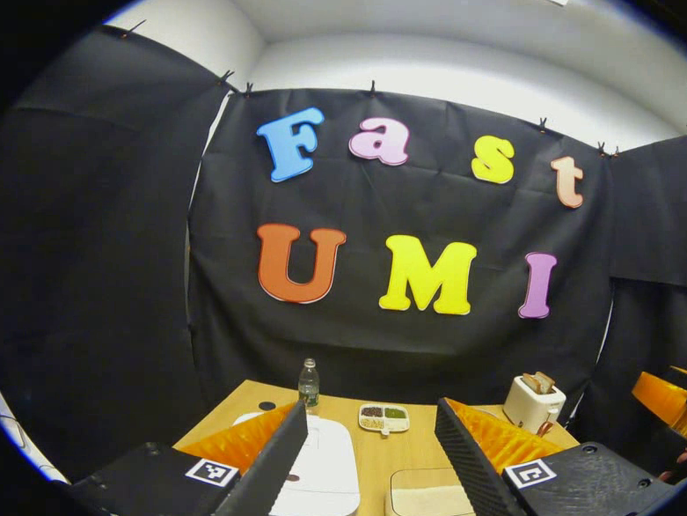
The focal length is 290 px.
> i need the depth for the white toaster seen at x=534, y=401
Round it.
54 cm.
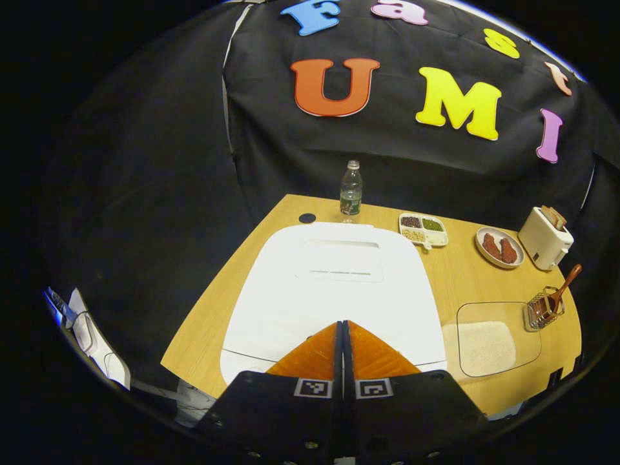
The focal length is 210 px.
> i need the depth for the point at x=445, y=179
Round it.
64 cm.
